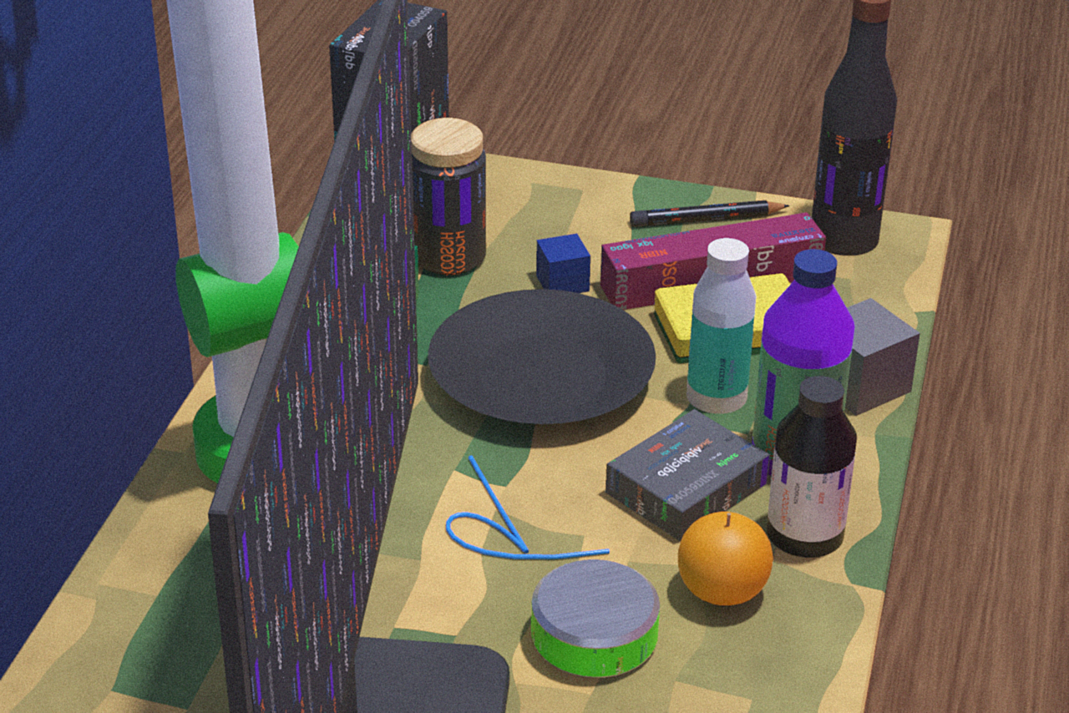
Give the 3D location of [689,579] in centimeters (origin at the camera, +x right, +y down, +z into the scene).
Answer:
(10.5, 15.1, 138.2)

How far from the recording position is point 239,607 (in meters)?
0.860

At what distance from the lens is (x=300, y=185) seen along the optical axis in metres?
3.228

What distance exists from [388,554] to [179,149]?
1.991 metres

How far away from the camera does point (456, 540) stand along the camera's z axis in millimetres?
1450

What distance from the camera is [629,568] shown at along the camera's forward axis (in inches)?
54.35

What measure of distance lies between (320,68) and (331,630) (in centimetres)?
253.6

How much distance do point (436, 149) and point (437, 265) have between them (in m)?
0.109

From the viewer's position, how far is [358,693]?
131.9 cm

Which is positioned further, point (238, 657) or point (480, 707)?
point (480, 707)

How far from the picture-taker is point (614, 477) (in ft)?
4.859

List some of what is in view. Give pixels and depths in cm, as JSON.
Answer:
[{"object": "can", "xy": [595, 618], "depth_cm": 134.1}, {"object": "box", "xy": [686, 473], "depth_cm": 147.2}]

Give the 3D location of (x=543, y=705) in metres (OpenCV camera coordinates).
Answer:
(0.006, 0.226, 1.325)

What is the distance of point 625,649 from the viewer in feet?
4.366

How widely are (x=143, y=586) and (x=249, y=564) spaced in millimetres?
564

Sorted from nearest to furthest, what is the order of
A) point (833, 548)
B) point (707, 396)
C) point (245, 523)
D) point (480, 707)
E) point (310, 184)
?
point (245, 523) → point (480, 707) → point (833, 548) → point (707, 396) → point (310, 184)

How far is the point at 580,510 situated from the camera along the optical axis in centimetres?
148.2

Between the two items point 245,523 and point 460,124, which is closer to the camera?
point 245,523
